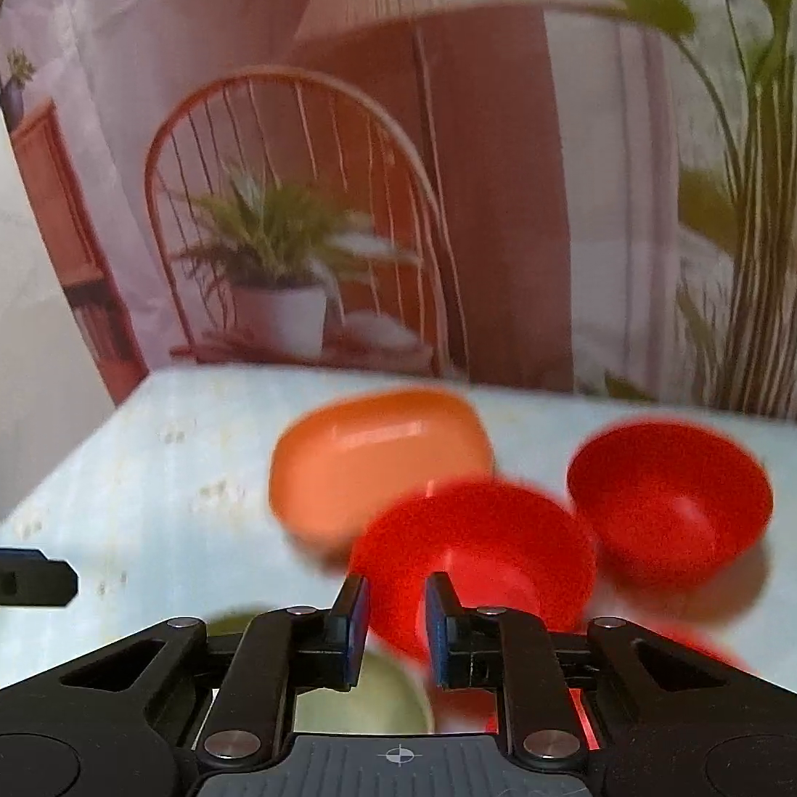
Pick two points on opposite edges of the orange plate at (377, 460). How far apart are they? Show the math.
Physical size ~ 15.7 cm
Edges: (275, 520), (468, 402)
Apparent size = sqrt((468 - 275)**2 + (520 - 402)**2) = 226 px
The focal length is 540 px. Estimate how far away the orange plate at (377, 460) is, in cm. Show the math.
Distance from the camera = focal length * physical size / apparent size = 540 * 15.7 / 226 = 37.5 cm
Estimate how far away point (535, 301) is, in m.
0.474
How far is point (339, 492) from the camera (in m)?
0.380
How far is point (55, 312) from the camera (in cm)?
92.1
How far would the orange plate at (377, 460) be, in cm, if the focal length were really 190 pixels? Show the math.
Distance from the camera = focal length * physical size / apparent size = 190 * 15.7 / 226 = 13.2 cm
